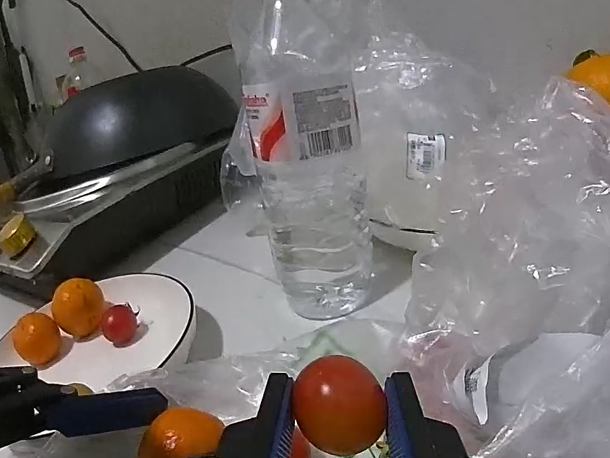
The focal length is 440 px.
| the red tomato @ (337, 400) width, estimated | 2.4 cm. |
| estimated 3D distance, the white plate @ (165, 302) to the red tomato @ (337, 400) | 23.0 cm. |
